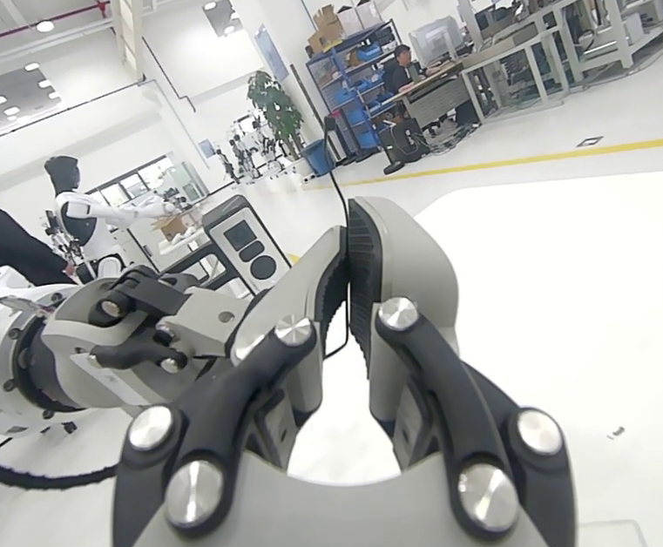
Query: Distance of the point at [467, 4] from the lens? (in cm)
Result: about 359.3 centimetres
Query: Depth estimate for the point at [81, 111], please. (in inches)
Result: about 237.6 inches
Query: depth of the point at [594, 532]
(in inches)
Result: about 9.0 inches
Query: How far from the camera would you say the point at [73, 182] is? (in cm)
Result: about 258.0 centimetres
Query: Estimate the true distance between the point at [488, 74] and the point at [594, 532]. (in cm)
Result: about 429.6 centimetres
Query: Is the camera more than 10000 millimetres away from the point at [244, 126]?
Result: no
